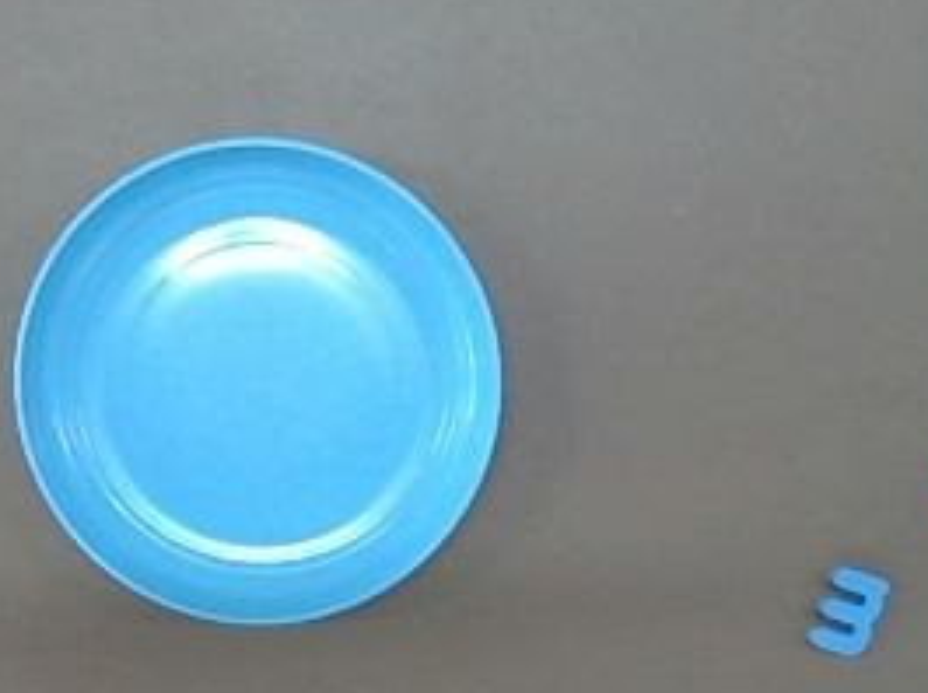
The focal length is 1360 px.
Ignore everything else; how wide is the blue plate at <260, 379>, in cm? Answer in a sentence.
Side to side, the width of the blue plate at <260, 379> is about 19.8 cm.
